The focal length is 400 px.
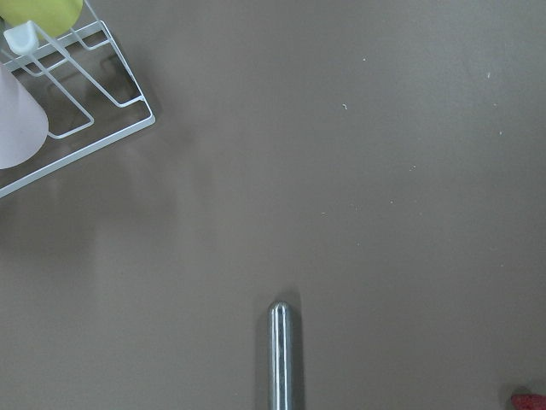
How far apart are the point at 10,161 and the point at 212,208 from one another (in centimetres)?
18.0

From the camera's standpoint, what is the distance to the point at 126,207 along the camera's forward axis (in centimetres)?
41.1

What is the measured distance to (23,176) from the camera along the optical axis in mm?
412

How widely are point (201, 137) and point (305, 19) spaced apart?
18.9 cm

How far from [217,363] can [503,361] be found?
0.286 metres

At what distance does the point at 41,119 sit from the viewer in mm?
340

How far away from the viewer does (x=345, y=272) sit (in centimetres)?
40.8

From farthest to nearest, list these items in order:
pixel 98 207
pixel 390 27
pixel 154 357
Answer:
pixel 390 27, pixel 98 207, pixel 154 357

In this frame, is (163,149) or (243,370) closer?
(243,370)

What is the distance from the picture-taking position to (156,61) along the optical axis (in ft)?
1.462

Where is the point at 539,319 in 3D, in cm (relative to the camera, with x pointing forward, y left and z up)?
(40.6, -27.4, -11.6)

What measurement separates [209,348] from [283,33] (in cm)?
35.4

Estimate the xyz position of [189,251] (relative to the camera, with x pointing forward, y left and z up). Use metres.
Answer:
(0.405, 0.085, -0.045)

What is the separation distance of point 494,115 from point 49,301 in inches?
20.27

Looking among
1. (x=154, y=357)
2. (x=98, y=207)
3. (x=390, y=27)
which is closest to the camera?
(x=154, y=357)

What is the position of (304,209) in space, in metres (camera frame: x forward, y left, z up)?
(0.419, -0.033, -0.003)

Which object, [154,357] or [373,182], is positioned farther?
[373,182]

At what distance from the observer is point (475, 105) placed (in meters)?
0.452

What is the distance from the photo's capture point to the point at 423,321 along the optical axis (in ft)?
1.315

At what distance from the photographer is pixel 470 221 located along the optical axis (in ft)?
1.391

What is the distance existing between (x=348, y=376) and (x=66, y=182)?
348 mm

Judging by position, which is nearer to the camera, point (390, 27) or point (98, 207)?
point (98, 207)

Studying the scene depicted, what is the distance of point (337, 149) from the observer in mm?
434
